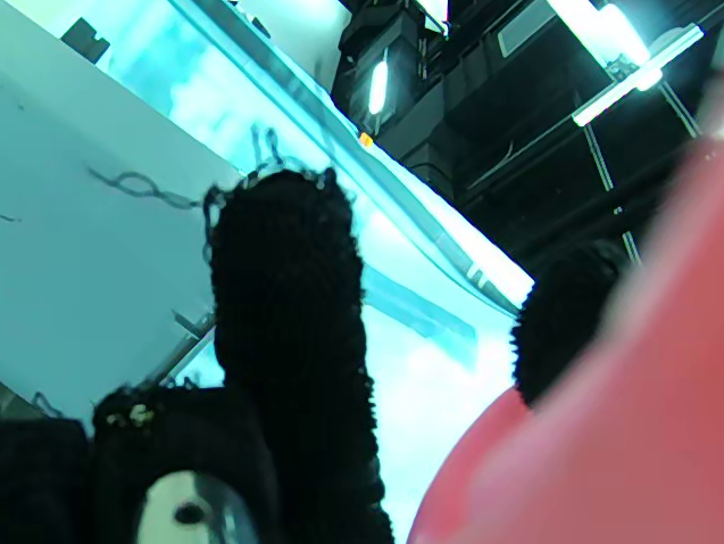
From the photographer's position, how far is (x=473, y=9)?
4355 millimetres

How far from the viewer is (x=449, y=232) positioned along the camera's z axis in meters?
1.074

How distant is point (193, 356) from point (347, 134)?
2.186 feet

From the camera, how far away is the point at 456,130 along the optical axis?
4077 mm

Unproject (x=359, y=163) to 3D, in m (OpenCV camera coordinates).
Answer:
(-0.010, -0.161, 0.975)

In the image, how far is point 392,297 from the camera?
926 mm

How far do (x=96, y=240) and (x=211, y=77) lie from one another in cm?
59.0

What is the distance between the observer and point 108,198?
0.312 metres

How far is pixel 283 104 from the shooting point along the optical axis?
0.900m

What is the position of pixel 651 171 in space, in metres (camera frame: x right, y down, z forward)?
(1.316, -0.459, 3.389)

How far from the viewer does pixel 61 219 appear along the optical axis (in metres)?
0.311

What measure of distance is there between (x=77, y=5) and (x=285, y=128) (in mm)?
326

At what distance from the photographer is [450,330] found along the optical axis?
0.981 metres

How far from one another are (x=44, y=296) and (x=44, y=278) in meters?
0.012

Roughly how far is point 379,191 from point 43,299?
716 millimetres

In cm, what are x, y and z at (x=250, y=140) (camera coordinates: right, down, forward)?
(-16.0, -18.6, 88.9)

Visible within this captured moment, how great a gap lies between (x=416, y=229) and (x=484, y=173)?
303.6 cm

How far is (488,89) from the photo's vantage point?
391.1 centimetres
